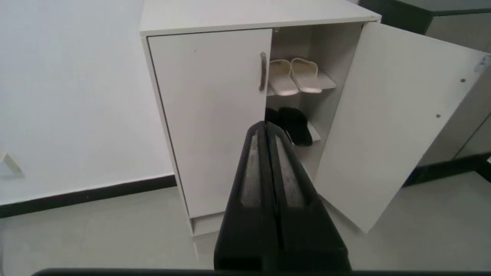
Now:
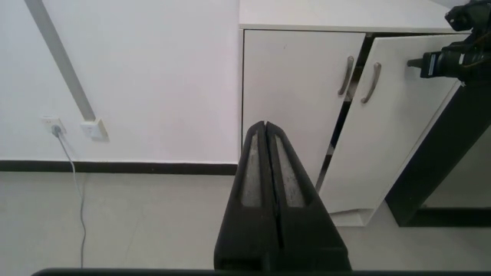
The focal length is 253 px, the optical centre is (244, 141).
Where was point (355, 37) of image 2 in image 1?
[263, 33]
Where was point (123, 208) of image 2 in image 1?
[57, 248]
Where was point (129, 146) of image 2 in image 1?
[52, 177]
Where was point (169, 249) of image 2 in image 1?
out of view
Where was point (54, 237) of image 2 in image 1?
out of view
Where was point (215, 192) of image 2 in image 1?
[162, 207]
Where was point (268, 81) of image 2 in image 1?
[185, 87]
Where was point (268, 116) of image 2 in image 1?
[194, 122]
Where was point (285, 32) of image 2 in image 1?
[192, 35]
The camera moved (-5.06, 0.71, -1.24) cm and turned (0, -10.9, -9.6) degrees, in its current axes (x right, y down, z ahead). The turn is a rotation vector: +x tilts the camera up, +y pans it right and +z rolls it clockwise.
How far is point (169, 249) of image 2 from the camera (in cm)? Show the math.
Match in image 1: out of view, so can't triangulate
Depth by eye: about 89.6 cm
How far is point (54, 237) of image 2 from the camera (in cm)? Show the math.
Match in image 1: out of view, so can't triangulate
Depth by eye: about 92.5 cm
